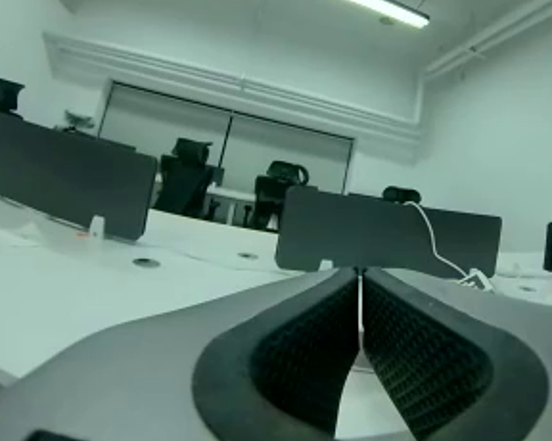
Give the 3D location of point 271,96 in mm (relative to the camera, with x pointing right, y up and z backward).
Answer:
(-104, 1447, -3281)

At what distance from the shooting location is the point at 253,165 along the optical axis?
152.34 inches

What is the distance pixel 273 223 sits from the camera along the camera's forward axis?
297.1cm

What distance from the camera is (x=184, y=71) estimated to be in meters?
3.076

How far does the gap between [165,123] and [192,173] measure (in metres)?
2.345

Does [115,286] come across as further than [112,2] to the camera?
No

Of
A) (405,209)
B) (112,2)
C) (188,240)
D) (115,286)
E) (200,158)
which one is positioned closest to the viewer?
(115,286)

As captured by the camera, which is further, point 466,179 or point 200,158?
point 466,179

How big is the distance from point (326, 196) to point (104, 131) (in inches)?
152.66

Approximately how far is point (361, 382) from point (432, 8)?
3695 mm

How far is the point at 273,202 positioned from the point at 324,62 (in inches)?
82.23

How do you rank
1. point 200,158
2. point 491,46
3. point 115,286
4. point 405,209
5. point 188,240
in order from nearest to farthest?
point 115,286
point 405,209
point 188,240
point 200,158
point 491,46

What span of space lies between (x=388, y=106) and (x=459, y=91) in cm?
103.2

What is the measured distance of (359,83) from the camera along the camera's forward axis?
3529mm

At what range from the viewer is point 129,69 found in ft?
10.565

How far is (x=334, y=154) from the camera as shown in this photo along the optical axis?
391.2cm

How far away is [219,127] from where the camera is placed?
12.342 feet

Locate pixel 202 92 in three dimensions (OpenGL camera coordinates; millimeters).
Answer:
(-973, 1513, -3421)

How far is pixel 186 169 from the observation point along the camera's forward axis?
1849mm

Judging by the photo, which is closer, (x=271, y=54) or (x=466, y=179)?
(x=466, y=179)

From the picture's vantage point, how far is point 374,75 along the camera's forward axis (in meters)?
3.518

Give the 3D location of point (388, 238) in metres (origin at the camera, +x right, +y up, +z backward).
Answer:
(0.332, -0.067, -0.853)

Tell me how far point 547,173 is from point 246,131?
11.388 ft
